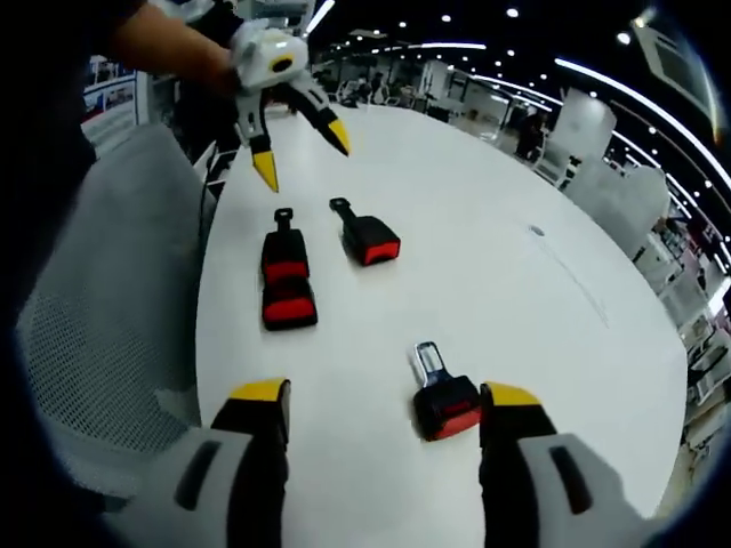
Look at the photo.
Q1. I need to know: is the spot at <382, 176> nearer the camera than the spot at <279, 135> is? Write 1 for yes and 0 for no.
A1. 1

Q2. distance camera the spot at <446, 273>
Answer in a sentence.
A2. The spot at <446, 273> appears at a camera distance of 0.296 m.

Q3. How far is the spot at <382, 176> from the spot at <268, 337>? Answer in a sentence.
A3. The Euclidean distance from the spot at <382, 176> to the spot at <268, 337> measures 0.395 m.

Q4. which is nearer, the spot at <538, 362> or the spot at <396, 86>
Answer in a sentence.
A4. Out of the spot at <538, 362> and the spot at <396, 86>, closest to the camera is the spot at <538, 362>.

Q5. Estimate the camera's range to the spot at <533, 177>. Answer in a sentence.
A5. In camera coordinates, the spot at <533, 177> has a depth of 0.765 m.

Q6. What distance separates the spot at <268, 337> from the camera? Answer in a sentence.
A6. The distance from the camera to the spot at <268, 337> is 0.209 m.

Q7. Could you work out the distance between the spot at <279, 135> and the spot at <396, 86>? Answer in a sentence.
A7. The spot at <396, 86> lies at a distance from the spot at <279, 135> of about 4.423 m.

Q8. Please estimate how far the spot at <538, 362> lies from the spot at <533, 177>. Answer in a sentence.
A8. Taking depth into account, the spot at <538, 362> and the spot at <533, 177> are 0.886 m apart.

